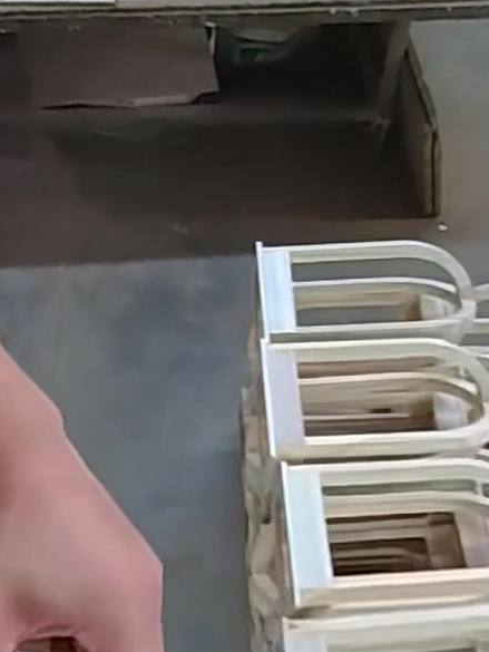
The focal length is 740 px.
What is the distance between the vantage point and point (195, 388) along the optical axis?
5.052 ft

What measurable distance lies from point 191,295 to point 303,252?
0.768 m

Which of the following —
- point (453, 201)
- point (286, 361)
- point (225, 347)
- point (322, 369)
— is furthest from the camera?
point (453, 201)

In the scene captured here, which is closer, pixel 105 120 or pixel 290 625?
pixel 290 625

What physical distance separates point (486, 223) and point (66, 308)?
3.305 ft

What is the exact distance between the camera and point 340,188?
160.1 centimetres

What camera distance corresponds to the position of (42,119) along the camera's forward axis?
1610mm

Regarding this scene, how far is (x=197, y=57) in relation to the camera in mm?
1410

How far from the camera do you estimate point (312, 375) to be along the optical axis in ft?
2.966

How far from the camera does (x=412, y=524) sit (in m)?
0.925

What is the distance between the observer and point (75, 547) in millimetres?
364

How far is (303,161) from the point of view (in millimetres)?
1616

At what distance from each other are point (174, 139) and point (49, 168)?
28.6 cm

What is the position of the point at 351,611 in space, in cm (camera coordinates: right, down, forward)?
(9.2, 24.1, 68.1)

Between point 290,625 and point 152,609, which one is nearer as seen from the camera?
point 152,609

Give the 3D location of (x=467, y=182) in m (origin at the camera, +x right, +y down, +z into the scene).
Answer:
(0.548, -0.353, 1.787)

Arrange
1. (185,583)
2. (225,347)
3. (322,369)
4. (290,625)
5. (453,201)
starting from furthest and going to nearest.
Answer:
(453,201) > (225,347) > (185,583) > (322,369) > (290,625)

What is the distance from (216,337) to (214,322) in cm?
3.9

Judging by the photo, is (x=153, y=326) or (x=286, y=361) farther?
(x=153, y=326)

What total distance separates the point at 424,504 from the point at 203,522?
564 mm

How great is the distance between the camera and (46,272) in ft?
5.179

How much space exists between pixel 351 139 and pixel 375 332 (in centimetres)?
89.0

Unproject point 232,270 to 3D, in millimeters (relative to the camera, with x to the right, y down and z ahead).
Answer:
(-27, -125, 1632)
